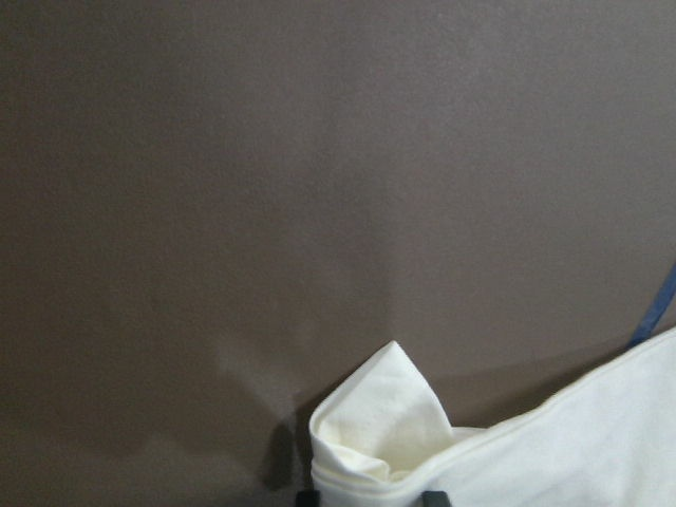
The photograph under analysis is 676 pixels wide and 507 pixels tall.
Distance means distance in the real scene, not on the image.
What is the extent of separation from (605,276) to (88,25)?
20.0 centimetres

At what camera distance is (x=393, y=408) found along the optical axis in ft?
0.576

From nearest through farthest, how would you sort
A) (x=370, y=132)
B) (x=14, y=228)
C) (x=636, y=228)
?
(x=14, y=228) < (x=370, y=132) < (x=636, y=228)

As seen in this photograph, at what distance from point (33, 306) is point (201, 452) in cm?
6.8

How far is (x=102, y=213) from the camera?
0.139 metres

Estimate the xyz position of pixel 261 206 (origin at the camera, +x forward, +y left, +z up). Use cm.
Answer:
(15.0, 2.4, 1.5)

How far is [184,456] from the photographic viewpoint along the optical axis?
0.522 ft

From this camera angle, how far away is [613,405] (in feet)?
0.700

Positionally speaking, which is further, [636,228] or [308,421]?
[636,228]

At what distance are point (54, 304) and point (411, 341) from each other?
0.116 metres

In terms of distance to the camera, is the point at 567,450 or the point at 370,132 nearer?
the point at 370,132

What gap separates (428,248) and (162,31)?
10.7cm

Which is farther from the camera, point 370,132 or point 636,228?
point 636,228

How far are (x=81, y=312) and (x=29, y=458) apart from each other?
0.047 m

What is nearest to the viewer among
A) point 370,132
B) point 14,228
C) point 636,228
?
point 14,228

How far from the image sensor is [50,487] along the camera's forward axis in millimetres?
148

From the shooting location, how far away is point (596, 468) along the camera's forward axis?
8.42 inches

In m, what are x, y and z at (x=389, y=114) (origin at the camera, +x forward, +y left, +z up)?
(0.159, -0.016, 0.046)

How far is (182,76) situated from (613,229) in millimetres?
168

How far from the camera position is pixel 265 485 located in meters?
0.171

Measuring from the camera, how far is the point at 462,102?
0.166 meters

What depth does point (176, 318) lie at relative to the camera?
14.8 centimetres

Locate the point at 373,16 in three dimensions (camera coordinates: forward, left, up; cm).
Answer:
(15.0, -1.1, 7.3)
